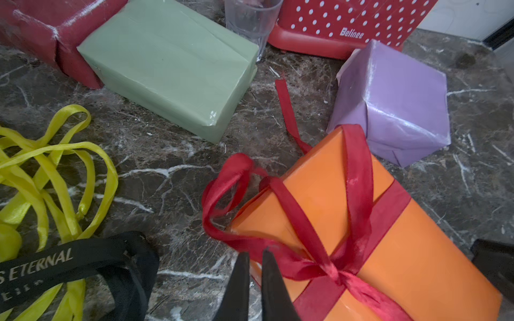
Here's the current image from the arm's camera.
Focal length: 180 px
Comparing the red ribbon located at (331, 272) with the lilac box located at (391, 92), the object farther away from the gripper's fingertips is the lilac box.
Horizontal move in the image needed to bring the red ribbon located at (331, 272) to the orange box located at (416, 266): right.
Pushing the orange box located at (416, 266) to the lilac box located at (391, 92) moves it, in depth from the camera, farther
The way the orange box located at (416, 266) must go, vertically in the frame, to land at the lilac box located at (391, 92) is up.
